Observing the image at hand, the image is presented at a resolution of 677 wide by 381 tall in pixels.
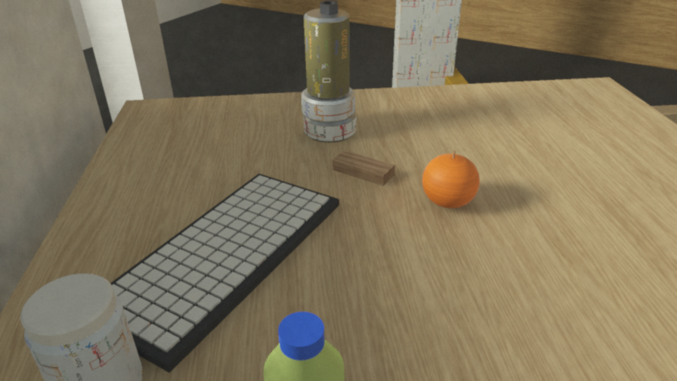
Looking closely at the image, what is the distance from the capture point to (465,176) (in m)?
0.65

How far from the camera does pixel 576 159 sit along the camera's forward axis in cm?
78.8

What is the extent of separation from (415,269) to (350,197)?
160mm

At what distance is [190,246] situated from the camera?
1.965ft

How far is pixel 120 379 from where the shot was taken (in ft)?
1.41

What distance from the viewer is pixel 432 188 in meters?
0.66

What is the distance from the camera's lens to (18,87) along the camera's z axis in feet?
2.34

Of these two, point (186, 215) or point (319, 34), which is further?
point (319, 34)

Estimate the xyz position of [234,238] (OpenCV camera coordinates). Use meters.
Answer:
(-0.120, 0.055, 0.610)

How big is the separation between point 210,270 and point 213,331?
7.3 centimetres

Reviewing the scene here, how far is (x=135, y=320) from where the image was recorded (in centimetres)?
50.5

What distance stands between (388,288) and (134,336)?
0.26m

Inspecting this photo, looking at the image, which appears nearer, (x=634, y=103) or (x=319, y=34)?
(x=319, y=34)

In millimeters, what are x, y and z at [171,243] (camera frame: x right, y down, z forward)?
(-191, 60, 604)

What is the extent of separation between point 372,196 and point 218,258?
22.9cm

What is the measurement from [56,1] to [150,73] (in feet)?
4.44

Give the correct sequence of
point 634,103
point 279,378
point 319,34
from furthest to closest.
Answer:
1. point 634,103
2. point 319,34
3. point 279,378

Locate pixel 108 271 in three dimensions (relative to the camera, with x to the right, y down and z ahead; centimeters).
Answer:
(-25.6, 9.0, 58.9)

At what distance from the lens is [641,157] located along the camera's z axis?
2.593 ft

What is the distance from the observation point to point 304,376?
344 mm

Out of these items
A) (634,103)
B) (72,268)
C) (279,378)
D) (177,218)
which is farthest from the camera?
(634,103)

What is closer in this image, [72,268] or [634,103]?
[72,268]

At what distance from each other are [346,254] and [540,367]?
0.23 m
